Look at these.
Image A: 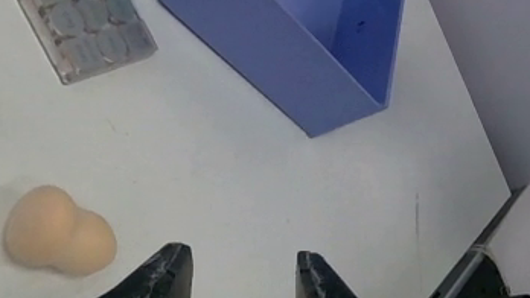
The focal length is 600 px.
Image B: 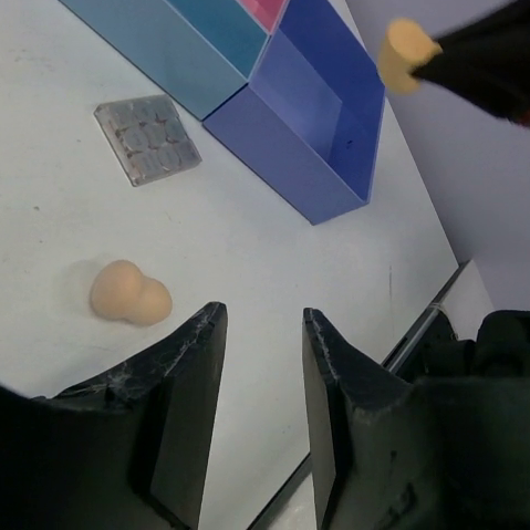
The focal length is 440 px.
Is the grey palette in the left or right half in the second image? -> left
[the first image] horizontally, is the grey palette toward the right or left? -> left
